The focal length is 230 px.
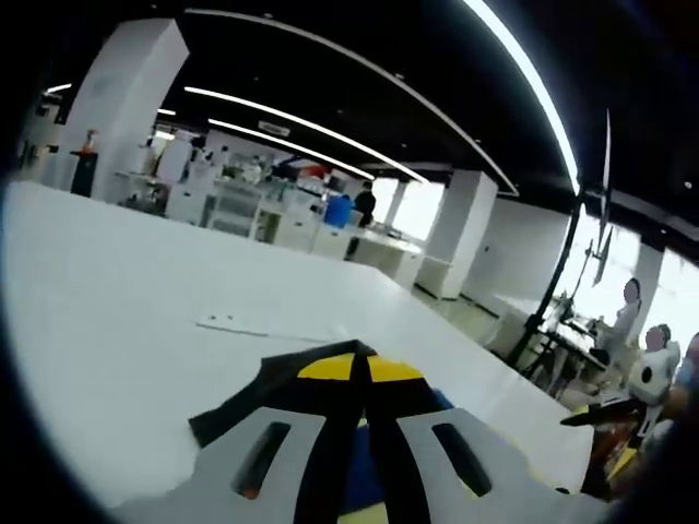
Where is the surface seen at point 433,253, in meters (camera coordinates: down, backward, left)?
(-0.056, -4.387, -1.445)

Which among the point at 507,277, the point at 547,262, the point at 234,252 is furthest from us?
the point at 507,277

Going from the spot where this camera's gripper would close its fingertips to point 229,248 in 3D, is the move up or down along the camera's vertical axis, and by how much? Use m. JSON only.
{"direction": "up", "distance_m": 0.078}

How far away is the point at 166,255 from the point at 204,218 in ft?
5.566

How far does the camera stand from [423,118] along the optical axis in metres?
3.083

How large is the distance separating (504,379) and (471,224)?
405.1 cm

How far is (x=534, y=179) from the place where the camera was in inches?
126.24

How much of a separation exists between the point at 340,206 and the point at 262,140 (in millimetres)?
4557

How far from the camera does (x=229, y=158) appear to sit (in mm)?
5077

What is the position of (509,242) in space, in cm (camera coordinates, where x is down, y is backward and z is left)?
(-28.6, -410.0, -313.1)

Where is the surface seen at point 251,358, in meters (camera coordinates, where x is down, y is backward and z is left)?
(0.150, -0.292, 0.158)

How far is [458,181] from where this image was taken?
4209 millimetres

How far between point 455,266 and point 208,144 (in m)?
6.638

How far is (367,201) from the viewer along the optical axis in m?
4.743

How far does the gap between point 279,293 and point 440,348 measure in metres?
0.427

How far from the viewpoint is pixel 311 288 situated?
25.01 inches

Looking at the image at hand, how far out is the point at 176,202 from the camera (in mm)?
1572

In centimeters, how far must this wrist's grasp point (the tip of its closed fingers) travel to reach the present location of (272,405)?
6.8

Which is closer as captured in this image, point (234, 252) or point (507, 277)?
point (234, 252)

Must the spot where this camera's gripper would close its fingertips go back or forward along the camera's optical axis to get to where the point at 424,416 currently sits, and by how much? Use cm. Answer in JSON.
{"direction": "back", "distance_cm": 6.6}

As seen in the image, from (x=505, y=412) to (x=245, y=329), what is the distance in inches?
20.41

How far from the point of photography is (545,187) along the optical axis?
3.202 m

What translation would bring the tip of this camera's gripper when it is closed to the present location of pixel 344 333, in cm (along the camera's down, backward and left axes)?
(11.1, -34.5, 2.8)

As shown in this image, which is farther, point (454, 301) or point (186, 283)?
point (454, 301)

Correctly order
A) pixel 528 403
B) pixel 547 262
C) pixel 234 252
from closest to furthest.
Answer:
pixel 528 403 → pixel 234 252 → pixel 547 262

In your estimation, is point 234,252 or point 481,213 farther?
point 481,213

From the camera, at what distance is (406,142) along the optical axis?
168.17 inches
